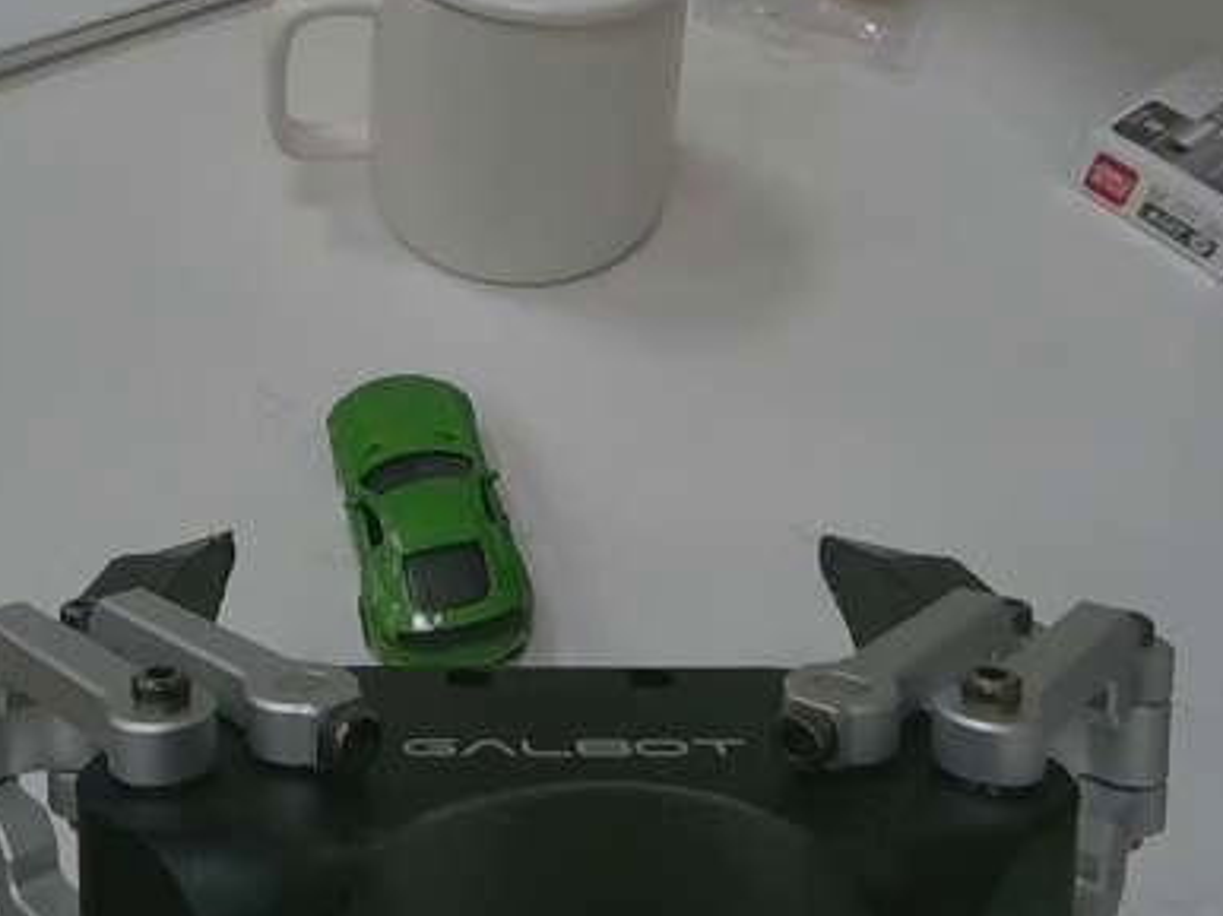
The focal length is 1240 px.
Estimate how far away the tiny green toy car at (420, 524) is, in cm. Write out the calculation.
Physical size ~ 3.7 cm
Endpoints: (349, 537), (505, 510)
Apparent size = sqrt((505 - 349)**2 + (537 - 510)**2) = 158 px
Distance from the camera = focal length * physical size / apparent size = 1240 * 3.7 / 158 = 29.0 cm
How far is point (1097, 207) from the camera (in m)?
0.399
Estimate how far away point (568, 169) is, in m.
0.338
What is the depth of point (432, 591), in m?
0.271
